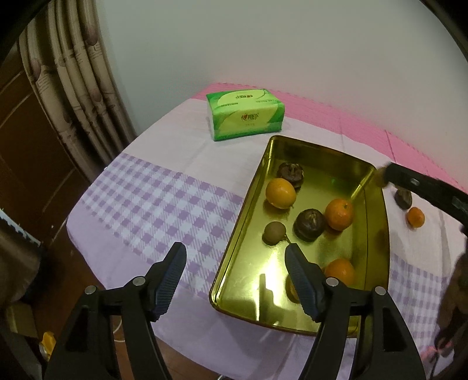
**Question:** What does the orange at pixel <280, 193> measure across?
A: 0.07 m B: 0.02 m C: 0.04 m
**Answer:** C

**Question:** How far is the orange at pixel <280, 193> from the gold tray at pixel <247, 288>?
A: 0.46 m B: 0.90 m C: 0.12 m D: 0.23 m
**Answer:** C

**Question:** Let me know the depth of the gold tray.
A: 0.13 m B: 0.18 m
**Answer:** B

